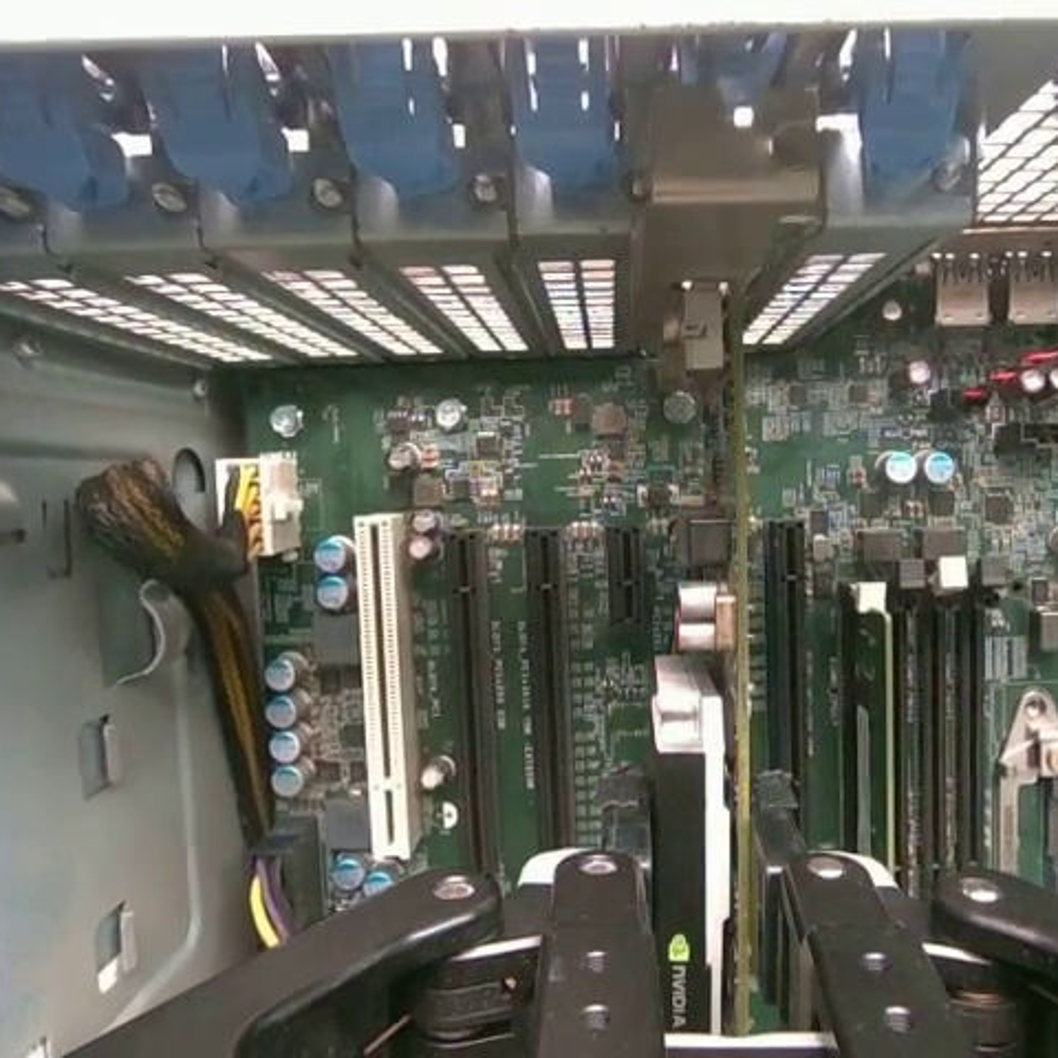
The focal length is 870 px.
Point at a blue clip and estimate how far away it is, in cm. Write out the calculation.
Location: (382, 111)
Edge pixels: (343, 130), (444, 107)
Apparent span = √((444 - 343)² + (130 - 107)²) = 104 px
Physical span ≈ 1.2 cm
Distance = focal length × physical span / apparent span = 870 × 1.2 / 104 = 10.0 cm
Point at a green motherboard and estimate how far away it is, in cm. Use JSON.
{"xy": [558, 439], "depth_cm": 22.3}
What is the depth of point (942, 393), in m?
0.219
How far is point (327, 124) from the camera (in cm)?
11.0
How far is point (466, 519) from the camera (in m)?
0.224
